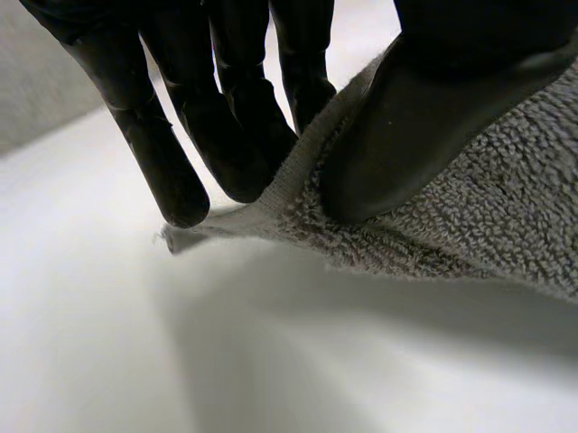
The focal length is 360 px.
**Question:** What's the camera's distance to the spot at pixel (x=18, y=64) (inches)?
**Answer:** Approx. 18.7 in

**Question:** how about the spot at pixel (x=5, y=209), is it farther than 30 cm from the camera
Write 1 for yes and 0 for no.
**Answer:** 1

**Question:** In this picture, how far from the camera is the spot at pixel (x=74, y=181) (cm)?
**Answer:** Approx. 40.9 cm

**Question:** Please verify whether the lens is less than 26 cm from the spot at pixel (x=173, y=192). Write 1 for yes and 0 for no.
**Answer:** 1

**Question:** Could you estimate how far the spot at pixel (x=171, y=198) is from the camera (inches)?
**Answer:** Approx. 4.8 in

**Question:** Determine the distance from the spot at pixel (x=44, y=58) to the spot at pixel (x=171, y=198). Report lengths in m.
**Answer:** Approx. 0.520 m

